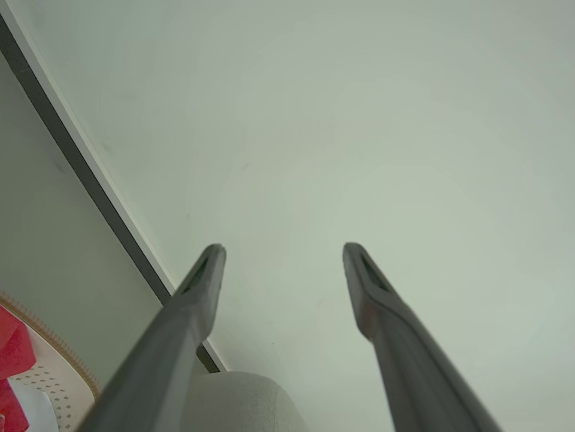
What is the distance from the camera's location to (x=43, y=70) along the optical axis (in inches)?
21.12

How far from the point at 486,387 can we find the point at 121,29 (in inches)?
55.79

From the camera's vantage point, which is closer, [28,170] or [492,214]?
[28,170]

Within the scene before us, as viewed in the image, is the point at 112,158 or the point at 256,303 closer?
the point at 112,158

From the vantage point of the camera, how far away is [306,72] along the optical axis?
550mm

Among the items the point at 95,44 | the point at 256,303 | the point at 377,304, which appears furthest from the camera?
the point at 256,303

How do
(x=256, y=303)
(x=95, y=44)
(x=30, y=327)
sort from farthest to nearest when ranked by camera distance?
(x=256, y=303), (x=95, y=44), (x=30, y=327)

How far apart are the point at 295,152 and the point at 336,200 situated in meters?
0.146

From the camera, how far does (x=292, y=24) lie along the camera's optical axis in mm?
516

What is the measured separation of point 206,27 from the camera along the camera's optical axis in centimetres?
51.8

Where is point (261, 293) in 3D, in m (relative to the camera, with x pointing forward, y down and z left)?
(0.796, 0.215, 0.071)

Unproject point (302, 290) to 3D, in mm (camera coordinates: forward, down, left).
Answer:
(787, 201, -42)

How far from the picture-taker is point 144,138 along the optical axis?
0.606 metres

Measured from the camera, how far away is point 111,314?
64.2 cm

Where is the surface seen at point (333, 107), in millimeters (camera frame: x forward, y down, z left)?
(578, -209, -90)

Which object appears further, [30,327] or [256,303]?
[256,303]

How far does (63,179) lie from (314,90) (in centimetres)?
55.8

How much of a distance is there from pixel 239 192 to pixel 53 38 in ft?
1.479

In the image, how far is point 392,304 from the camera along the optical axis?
7.8cm

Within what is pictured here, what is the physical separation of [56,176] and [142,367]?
709 mm

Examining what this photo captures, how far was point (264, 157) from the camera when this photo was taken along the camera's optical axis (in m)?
0.624

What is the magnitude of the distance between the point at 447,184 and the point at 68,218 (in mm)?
819

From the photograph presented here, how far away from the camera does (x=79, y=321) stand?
558mm
